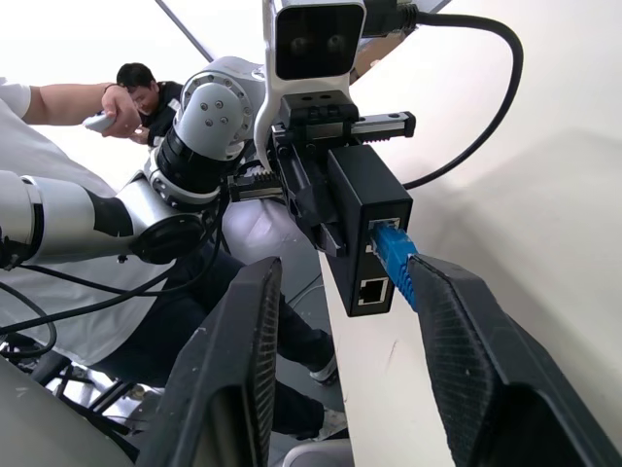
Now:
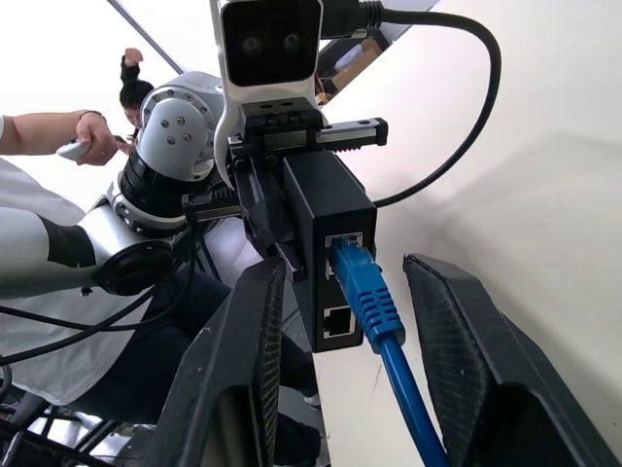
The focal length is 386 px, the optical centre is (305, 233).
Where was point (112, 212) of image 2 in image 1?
[148, 186]
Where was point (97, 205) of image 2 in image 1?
[134, 179]
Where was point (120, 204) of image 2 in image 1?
[157, 180]
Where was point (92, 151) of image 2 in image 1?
[117, 124]
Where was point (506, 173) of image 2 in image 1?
[521, 167]
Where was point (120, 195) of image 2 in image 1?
[157, 170]
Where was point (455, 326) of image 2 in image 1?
on the gripper
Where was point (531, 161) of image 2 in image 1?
[545, 156]
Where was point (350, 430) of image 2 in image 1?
[367, 392]
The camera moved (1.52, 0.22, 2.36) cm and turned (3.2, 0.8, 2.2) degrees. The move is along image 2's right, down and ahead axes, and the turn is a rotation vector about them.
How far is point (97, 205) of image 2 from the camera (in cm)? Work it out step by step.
In image 1: (134, 179)
Lens distortion: small
Without the rotation = (134, 179) rotated by (-3.2, -0.8, -2.2) degrees = (127, 207)
Disparity in x = 127 - 97 = 30 px
Pixels from centre = 127 - 305 = -178 px
Depth = (focal length * move right - pixels from centre * move ahead) / disparity = (386 * 1.52 - (-178) * 2.36) / 30 = (586.72 - (-420.08)) / 30 = 1006.8 / 30 = 33.6 cm
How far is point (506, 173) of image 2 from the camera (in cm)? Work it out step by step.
In image 1: (521, 167)
Lens distortion: small
Without the rotation = (521, 167) rotated by (-3.2, -0.8, -2.2) degrees = (510, 181)
Disparity in y = 181 - 173 = 8 px, too small to triangulate
Estimated depth ~ 26.8 cm
